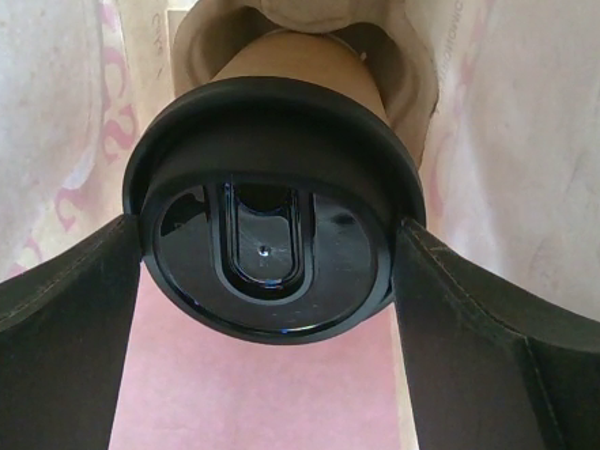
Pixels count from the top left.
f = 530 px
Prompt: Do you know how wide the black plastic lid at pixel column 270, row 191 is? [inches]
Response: The black plastic lid at pixel column 270, row 191 is roughly 2.9 inches across.

